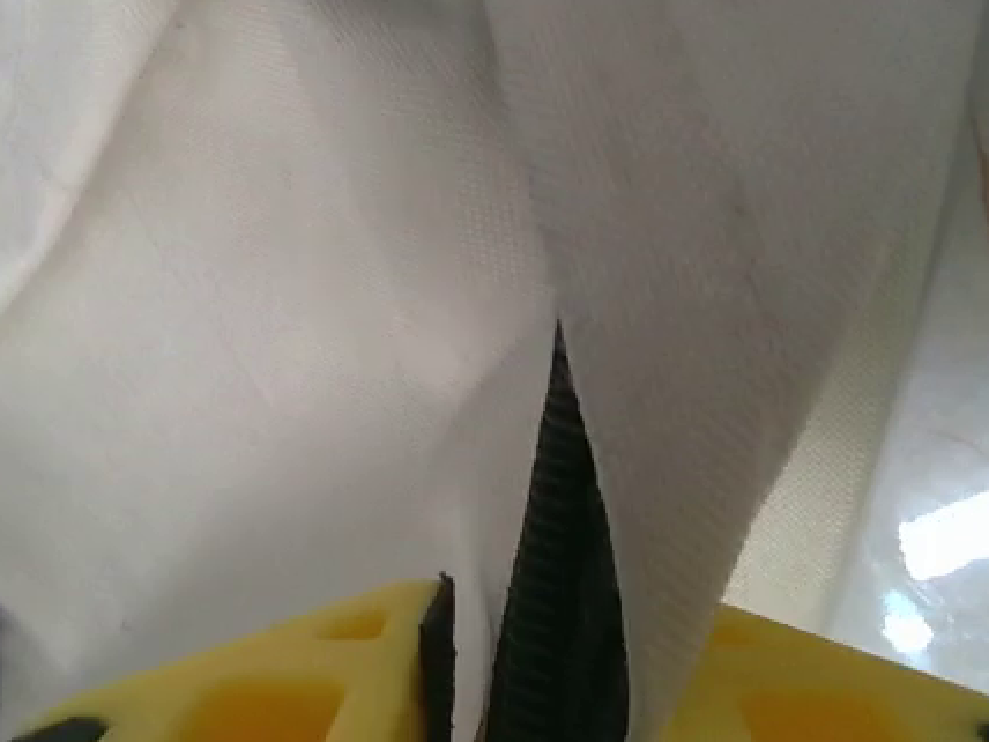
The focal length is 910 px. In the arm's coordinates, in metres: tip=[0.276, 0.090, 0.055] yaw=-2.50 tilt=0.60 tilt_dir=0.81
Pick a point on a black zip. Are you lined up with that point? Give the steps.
Black zip: at (548, 532)
Where the gripper would land if it went straight down: (714, 409)
Offset right in the picture ≈ 0.004 m
Offset up in the picture ≈ 0.020 m, ignoring height (the point only appears below the landing spot because of the viewpoint)
Picture right, in the arm's axes = (cos(yaw), sin(yaw)) = (cos(-2.50), sin(-2.50)) = (-0.801, -0.598)
Picture up, in the arm's axes = (-sin(yaw), cos(yaw)) = (0.598, -0.801)
Move = offset right · picture right + offset up · picture up = 0.004 · (-0.801, -0.598) + 0.020 · (0.598, -0.801) = (0.009, -0.018) m
New position = tip + move = (0.276, 0.090) + (0.009, -0.018) = (0.285, 0.072) m
Length of the move = √(0.009² + (-0.018)²) = 0.02012 m
Lined up (within 0.02 m)? 0.02012 ≥ 0.02, so no
